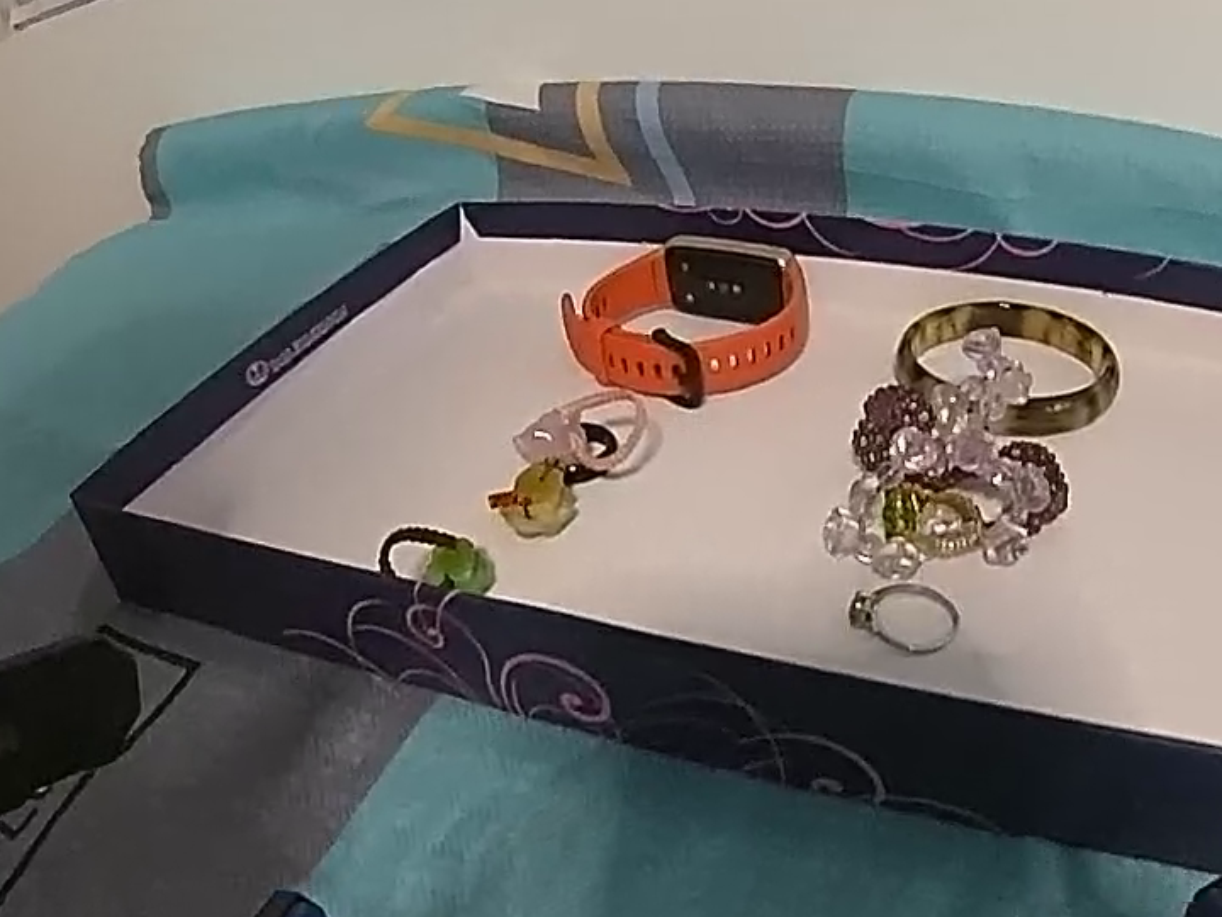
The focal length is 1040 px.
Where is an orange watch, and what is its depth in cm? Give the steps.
Location: (723, 281)
Edges: (579, 361), (803, 277)
Size in pixels = √((803 - 579)² + (361 - 277)²) = 239 px
Real size ≈ 6.9 cm
Distance from the camera = focal length × real size / size in pixels = 1040 × 6.9 / 239 = 30.0 cm
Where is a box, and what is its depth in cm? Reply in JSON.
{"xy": [1214, 671], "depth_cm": 19.5}
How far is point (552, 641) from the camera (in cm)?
17.8
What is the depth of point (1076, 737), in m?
0.15
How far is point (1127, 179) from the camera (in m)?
0.34
